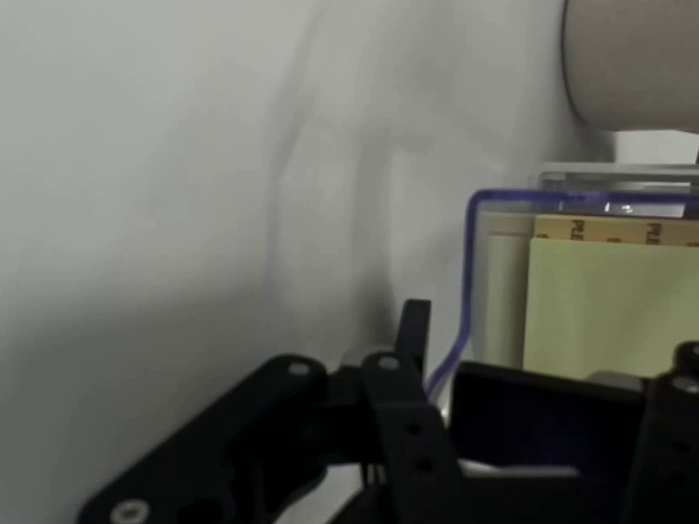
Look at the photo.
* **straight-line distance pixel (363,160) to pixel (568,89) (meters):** 0.135
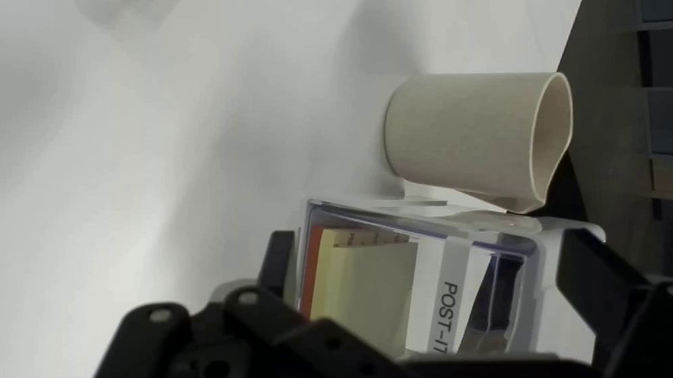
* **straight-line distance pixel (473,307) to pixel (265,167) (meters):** 0.124
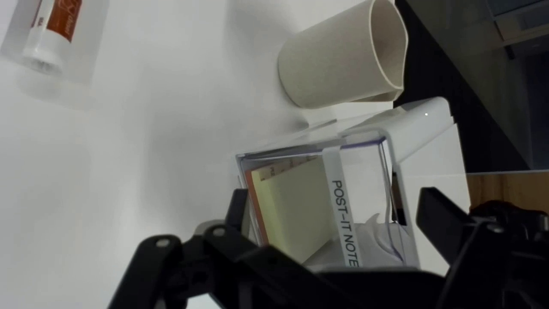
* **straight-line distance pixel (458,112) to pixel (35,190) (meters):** 3.761
